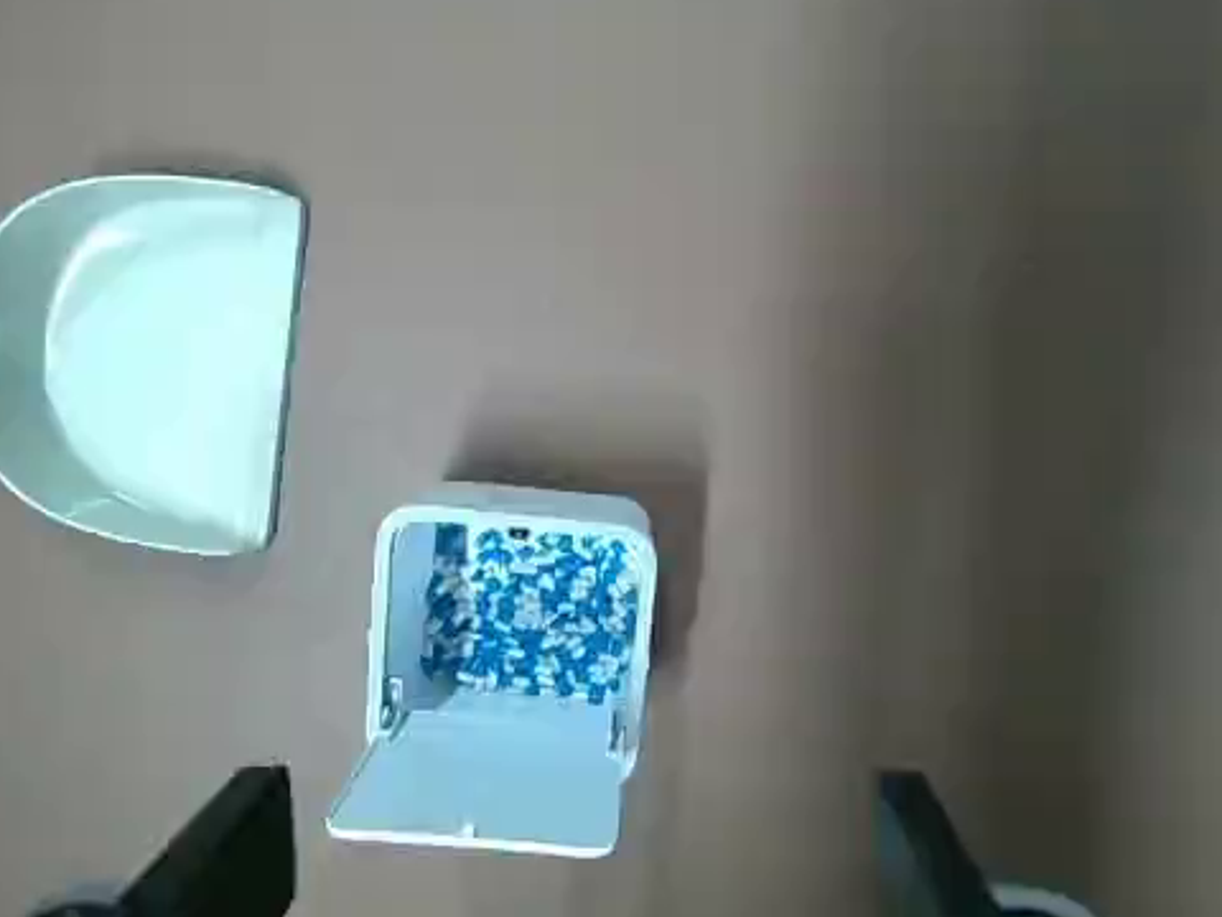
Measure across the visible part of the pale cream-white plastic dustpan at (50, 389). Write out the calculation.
True size ≈ 20.3 cm
Opposite edges: (39, 506), (72, 182)
Size in pixels = √((72 − 39)² + (506 − 182)²) = 326 px
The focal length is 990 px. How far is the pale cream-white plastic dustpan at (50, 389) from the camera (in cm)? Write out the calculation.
Distance from the camera = focal length × true size / size in pixels = 990 × 20.3 / 326 = 61.6 cm
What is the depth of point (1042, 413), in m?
0.63
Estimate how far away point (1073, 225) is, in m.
0.62
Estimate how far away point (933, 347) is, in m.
0.63
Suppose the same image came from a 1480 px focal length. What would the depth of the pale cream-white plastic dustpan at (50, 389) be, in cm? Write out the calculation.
Distance from the camera = focal length × true size / size in pixels = 1480 × 20.3 / 326 = 92.2 cm
